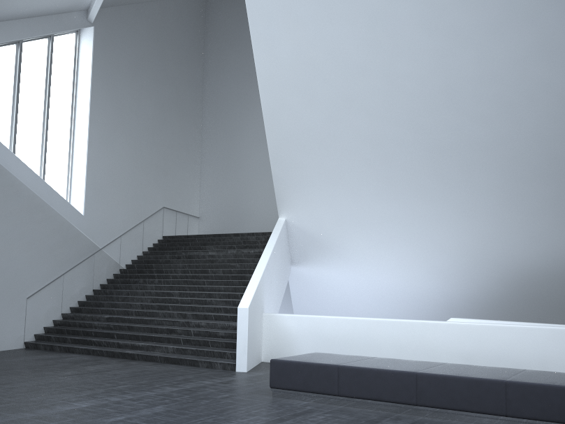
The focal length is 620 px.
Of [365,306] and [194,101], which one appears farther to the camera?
[194,101]

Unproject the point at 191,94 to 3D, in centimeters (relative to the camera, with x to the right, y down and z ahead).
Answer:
(-385, -493, 2606)

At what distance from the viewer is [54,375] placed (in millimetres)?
11030

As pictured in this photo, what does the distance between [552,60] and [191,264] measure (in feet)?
39.6

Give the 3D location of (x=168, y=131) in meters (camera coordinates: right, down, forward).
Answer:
(-4.40, -3.10, 23.95)

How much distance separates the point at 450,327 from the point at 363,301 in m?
7.38

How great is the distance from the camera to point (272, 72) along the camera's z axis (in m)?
14.1

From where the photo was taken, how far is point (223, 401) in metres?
8.89

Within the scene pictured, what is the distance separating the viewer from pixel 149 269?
64.1ft

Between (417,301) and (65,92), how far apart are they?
1210 centimetres

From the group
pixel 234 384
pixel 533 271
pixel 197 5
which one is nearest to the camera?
pixel 234 384

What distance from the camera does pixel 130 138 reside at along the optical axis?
21.1 metres

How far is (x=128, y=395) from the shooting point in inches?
360

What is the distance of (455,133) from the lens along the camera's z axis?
12603mm

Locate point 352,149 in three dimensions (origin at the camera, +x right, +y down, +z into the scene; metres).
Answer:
(1.63, -1.45, 14.56)

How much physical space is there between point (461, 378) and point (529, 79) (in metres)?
5.71

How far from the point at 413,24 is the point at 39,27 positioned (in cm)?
1039

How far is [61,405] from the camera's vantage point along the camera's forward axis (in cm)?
827

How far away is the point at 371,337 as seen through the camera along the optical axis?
12644 mm

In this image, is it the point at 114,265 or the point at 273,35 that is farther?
the point at 114,265

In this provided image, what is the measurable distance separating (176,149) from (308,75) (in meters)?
12.0

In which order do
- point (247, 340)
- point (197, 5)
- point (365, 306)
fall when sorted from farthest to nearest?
point (197, 5) > point (365, 306) > point (247, 340)

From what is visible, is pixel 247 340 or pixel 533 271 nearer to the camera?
pixel 247 340
